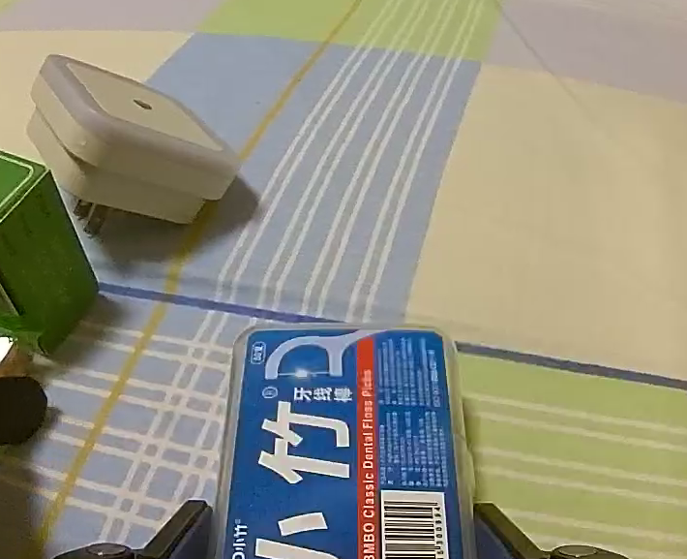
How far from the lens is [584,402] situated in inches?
7.69

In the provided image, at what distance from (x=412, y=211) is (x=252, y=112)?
0.295 feet

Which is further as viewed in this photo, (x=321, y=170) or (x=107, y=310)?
(x=321, y=170)

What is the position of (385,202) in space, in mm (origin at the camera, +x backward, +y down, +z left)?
(-256, -27, -15)

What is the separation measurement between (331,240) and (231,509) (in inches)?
5.08

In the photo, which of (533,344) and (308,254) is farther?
(308,254)

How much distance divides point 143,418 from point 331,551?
91 millimetres

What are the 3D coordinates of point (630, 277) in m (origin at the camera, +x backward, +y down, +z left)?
(-0.230, -0.002, -0.096)

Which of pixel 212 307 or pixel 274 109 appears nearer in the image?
pixel 212 307

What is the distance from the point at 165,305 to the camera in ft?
0.729

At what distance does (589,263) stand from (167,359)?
0.140 m

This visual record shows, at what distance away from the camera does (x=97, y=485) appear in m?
0.177

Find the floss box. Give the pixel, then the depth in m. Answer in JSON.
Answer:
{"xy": [342, 498], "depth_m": 0.128}

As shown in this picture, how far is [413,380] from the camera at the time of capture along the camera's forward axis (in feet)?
0.486

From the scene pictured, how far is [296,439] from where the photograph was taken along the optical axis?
0.137m

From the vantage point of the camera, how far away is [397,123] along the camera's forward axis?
291mm

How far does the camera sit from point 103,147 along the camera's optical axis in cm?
20.1

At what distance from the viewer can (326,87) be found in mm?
312
